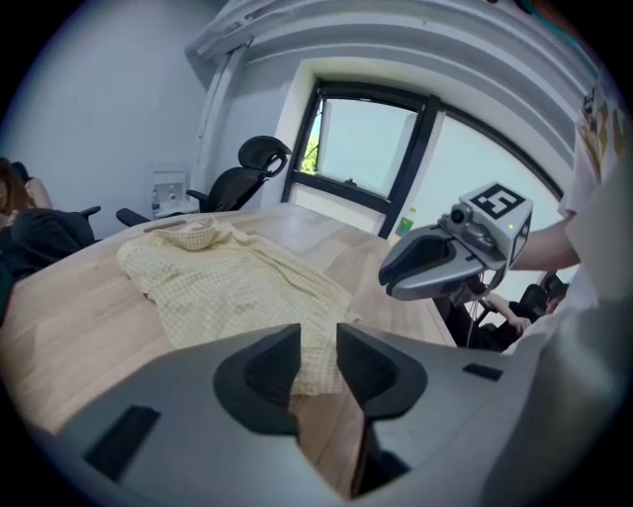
Query: So how far away from us is the surface at [398, 331] in this picture, in m? Round it. Format: JSON
Result: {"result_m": 0.22}
Query: Find which of the surface at [381, 234] and the surface at [271, 221] lies farther from the camera. Format: JSON
Result: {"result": "surface at [381, 234]"}
Query: Does the surface at [275, 153] or the surface at [223, 300] sit farther from the camera? Format: JSON
Result: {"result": "surface at [275, 153]"}
